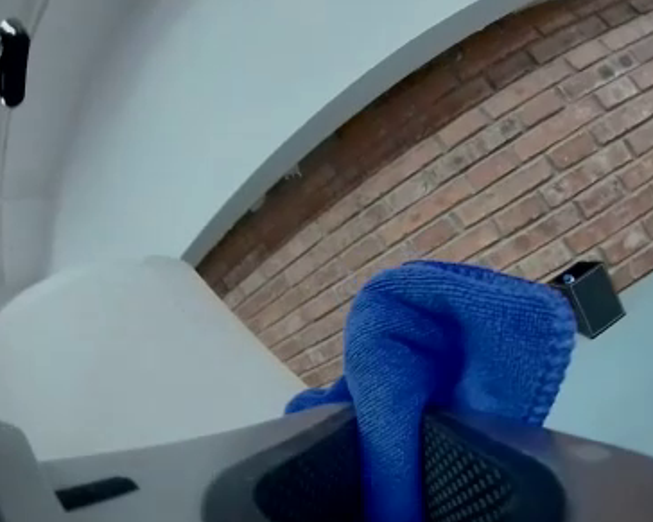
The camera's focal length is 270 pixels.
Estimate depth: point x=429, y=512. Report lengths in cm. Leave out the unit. 7.7
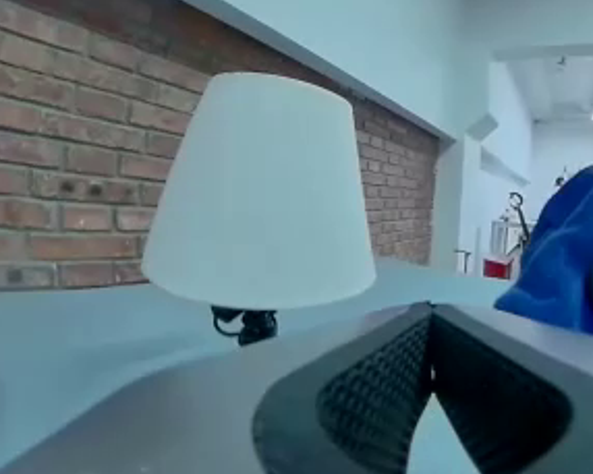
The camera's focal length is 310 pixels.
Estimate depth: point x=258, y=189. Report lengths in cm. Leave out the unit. 24.3
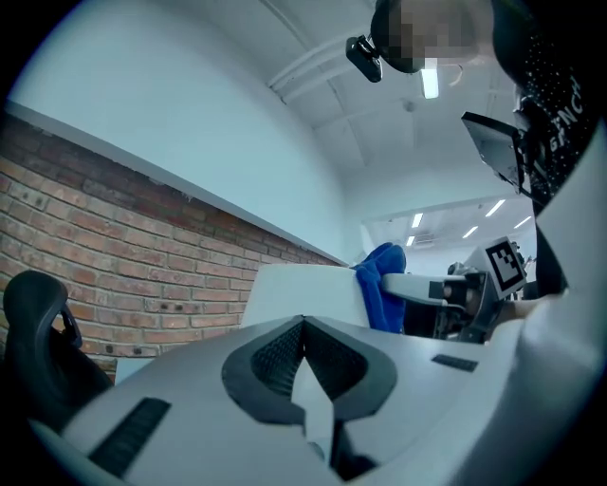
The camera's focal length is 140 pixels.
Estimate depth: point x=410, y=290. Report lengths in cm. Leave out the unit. 14.1
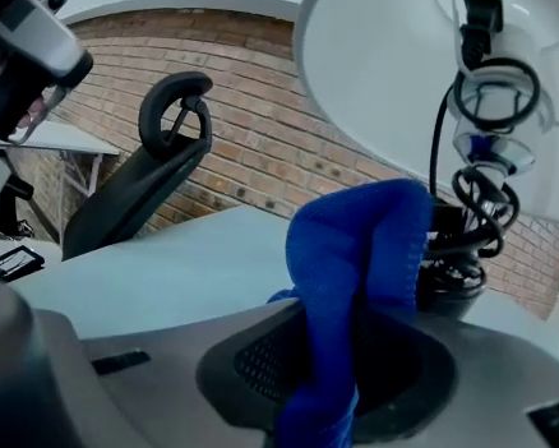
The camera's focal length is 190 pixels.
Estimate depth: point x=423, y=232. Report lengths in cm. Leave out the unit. 7.8
